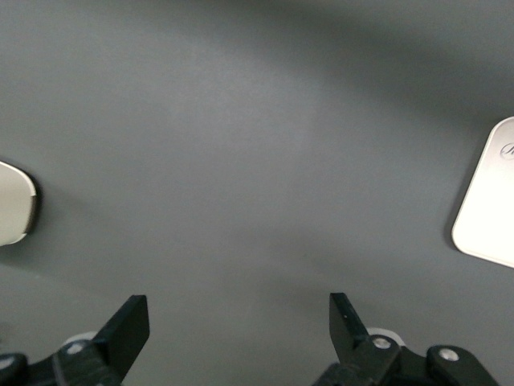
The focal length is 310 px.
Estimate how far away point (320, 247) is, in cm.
51.8
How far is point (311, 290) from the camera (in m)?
0.53
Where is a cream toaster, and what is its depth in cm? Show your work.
Location: (12, 202)
Edges: (18, 169), (18, 240)
Size in the image = 240 - 169 = 71 px
True size ≈ 12.0 cm
Depth = focal length × true size / size in the image = 310 × 12.0 / 71 = 52.4 cm
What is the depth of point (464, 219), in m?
0.49
